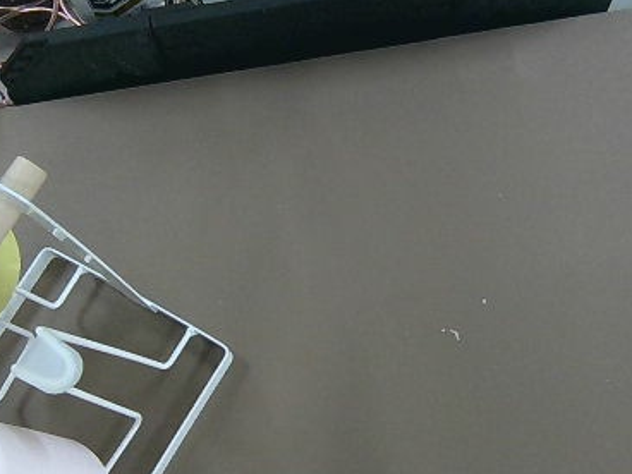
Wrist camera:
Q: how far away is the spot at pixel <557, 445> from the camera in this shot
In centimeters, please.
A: Around 43.1 centimeters
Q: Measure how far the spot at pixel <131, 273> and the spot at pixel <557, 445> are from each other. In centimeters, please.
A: Around 26.6 centimeters
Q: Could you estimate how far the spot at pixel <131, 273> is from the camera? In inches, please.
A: Around 19.1 inches
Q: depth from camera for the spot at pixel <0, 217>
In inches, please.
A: Around 12.3 inches
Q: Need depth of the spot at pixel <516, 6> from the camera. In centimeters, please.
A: Around 51.3 centimeters
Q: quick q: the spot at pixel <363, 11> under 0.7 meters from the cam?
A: Yes
